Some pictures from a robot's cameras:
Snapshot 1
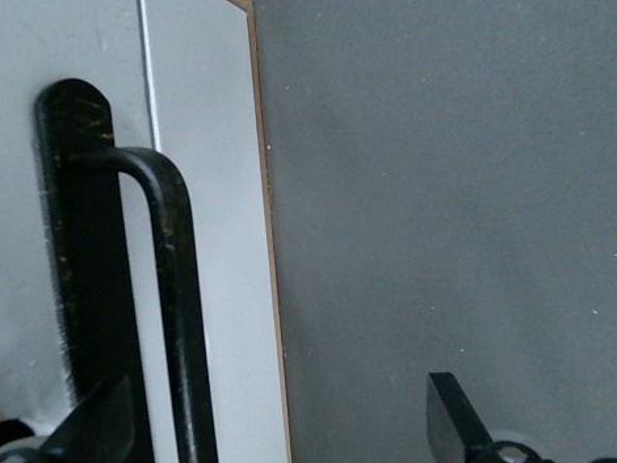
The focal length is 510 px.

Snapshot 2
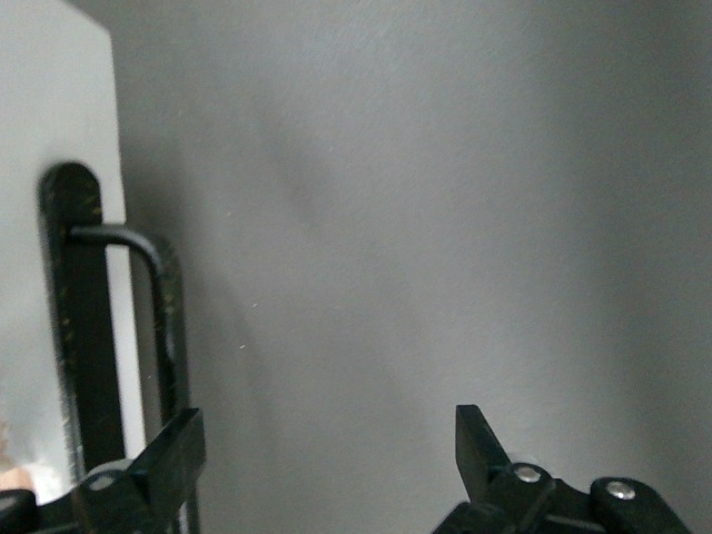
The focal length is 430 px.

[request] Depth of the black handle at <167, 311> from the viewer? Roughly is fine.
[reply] 16 centimetres
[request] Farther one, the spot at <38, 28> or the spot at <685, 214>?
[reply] the spot at <685, 214>
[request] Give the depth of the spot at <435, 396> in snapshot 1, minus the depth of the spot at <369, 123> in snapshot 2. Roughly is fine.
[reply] -15 centimetres
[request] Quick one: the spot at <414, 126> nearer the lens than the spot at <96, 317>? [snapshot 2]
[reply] no
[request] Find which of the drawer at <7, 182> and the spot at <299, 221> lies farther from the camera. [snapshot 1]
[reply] the spot at <299, 221>
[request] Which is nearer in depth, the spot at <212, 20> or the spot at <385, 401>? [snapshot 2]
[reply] the spot at <212, 20>
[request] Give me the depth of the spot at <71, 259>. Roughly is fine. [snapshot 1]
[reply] 15 centimetres
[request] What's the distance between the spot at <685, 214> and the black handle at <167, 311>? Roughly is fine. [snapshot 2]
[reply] 34 centimetres
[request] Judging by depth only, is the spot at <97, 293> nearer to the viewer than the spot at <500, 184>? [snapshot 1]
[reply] yes
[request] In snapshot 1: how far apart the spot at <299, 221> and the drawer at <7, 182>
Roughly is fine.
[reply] 19 centimetres
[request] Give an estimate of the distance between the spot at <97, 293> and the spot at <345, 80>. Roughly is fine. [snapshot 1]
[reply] 19 centimetres
